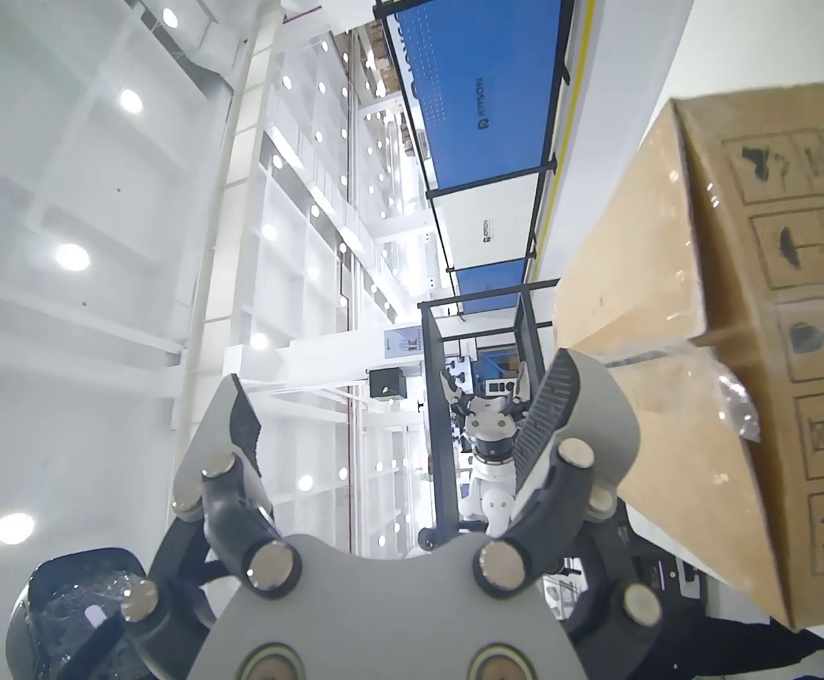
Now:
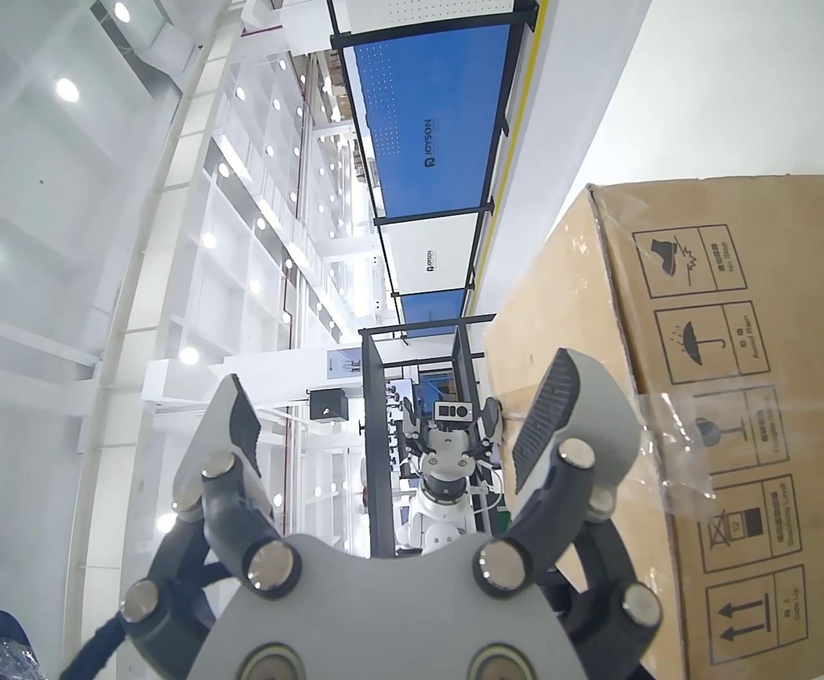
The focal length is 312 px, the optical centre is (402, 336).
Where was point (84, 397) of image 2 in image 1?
[174, 381]
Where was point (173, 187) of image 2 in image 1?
[234, 183]
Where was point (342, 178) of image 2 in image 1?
[390, 154]
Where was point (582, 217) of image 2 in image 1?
[665, 133]
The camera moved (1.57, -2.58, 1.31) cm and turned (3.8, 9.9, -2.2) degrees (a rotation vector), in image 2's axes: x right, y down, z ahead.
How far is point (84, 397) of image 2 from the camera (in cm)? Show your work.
Same point in image 1: (174, 381)
Lens distortion: too large to triangulate
Estimated depth ≈ 272.0 cm
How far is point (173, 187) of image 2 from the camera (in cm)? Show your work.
Same point in image 1: (234, 183)
Lens distortion: too large to triangulate
Estimated depth ≈ 334.5 cm
